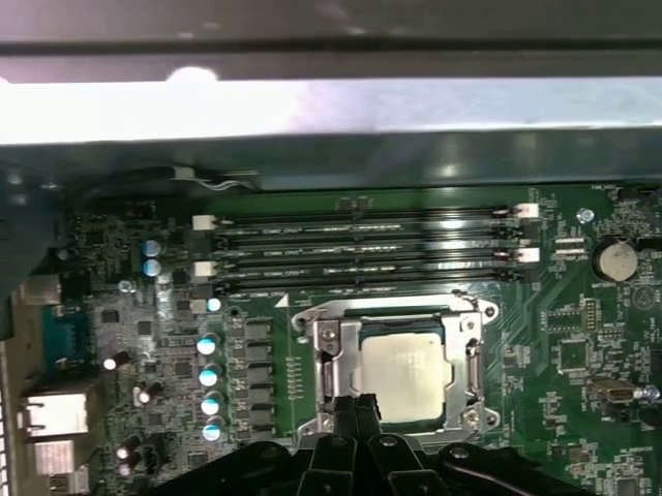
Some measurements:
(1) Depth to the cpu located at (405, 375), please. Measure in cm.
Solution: 19.8 cm
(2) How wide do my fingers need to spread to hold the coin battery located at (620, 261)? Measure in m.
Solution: 0.023 m
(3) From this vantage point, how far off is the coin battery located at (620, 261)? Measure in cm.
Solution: 20.5 cm
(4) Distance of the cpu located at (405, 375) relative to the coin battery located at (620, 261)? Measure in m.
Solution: 0.123 m
